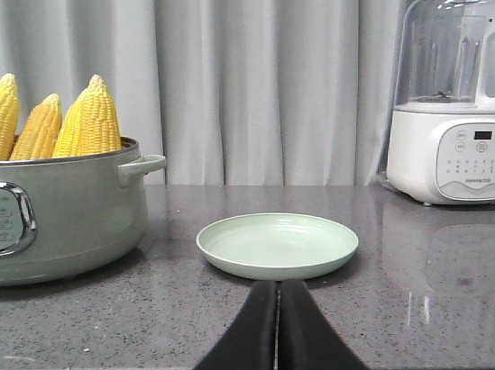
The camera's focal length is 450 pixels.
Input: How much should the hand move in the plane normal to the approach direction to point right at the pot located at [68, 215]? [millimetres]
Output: You'd move 203mm to the left and 100mm down.
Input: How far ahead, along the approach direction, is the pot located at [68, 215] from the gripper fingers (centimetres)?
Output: Looks like 30.9cm.
